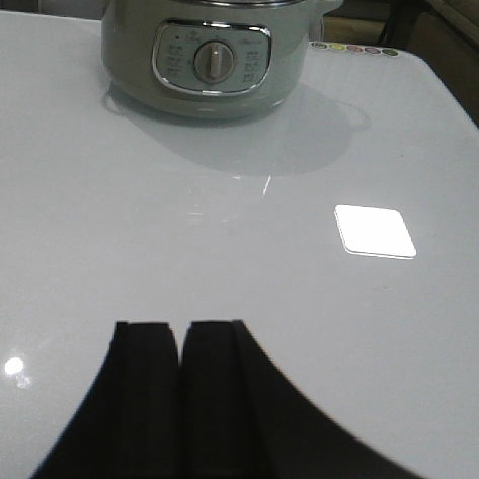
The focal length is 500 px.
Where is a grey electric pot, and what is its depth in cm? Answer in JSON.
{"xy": [192, 54], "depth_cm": 49.9}
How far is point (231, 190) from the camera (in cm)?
48.4
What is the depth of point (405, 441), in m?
0.311
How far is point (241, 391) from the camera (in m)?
0.095
